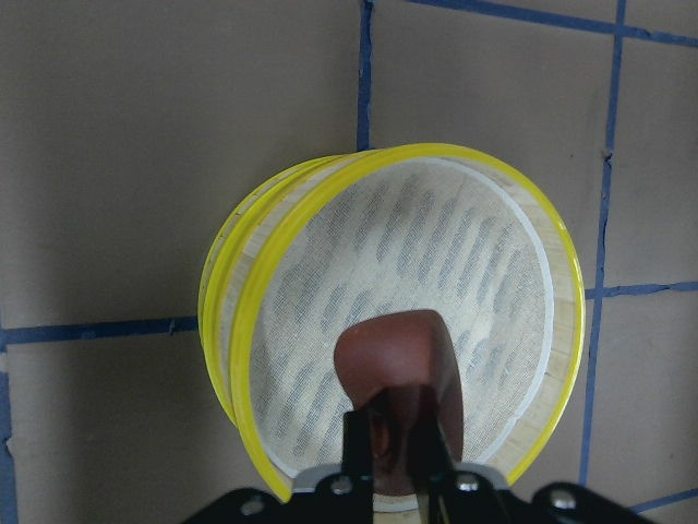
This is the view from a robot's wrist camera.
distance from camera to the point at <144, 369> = 34.8 cm
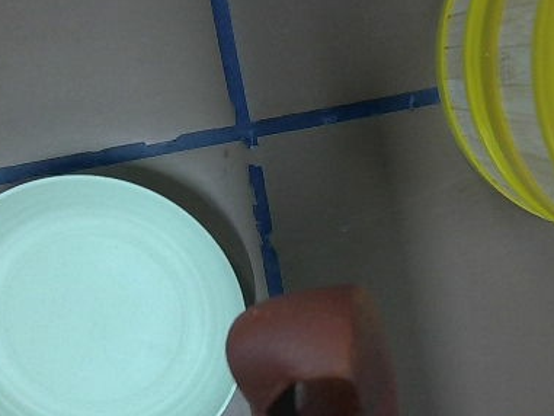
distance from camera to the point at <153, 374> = 44.1 cm
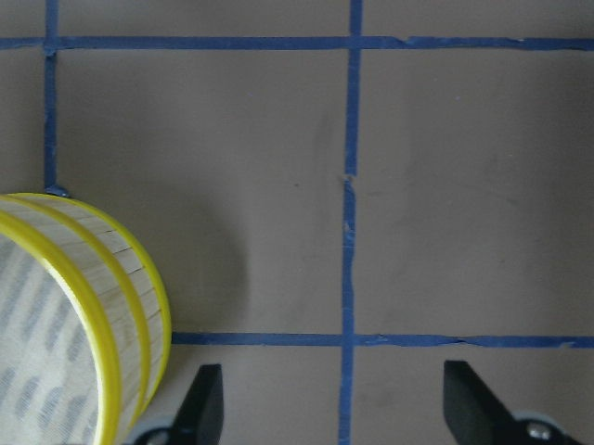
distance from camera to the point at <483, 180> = 34.3 cm
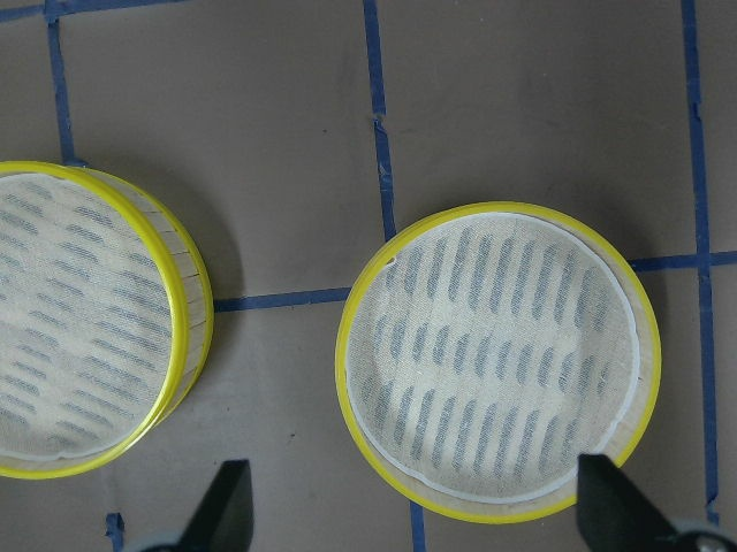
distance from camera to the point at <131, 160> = 41.3 cm
